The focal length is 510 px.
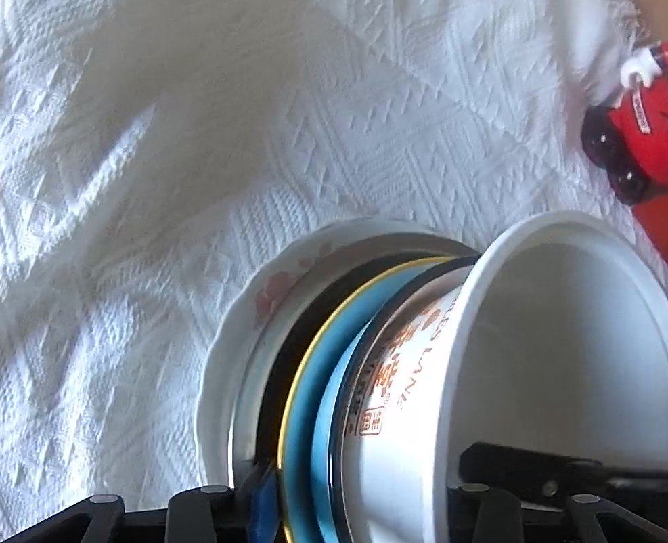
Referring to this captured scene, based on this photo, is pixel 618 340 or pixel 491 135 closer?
pixel 618 340

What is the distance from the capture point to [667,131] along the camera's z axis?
32.8cm

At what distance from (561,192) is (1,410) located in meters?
0.39

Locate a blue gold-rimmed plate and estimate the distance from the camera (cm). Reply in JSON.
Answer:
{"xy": [306, 413], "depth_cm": 12.3}

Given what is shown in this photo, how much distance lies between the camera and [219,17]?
0.23 meters

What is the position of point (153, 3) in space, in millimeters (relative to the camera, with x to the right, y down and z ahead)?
(-80, -124, 195)

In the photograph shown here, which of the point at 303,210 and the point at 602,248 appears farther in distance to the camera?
the point at 303,210

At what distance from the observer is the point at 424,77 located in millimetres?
315

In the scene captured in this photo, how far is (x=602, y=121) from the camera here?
1.320 ft

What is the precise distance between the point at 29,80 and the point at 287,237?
14.0 centimetres

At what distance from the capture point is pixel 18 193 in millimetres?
168

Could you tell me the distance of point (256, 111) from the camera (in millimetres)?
250

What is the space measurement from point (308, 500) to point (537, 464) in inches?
2.65

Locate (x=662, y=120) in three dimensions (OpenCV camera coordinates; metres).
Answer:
(0.258, -0.131, 0.329)

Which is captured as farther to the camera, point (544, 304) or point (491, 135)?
point (491, 135)

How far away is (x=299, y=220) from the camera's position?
24.8 centimetres

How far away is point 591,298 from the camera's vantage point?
0.523ft

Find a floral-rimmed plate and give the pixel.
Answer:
(235,359)

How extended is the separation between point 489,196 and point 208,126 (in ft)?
0.61
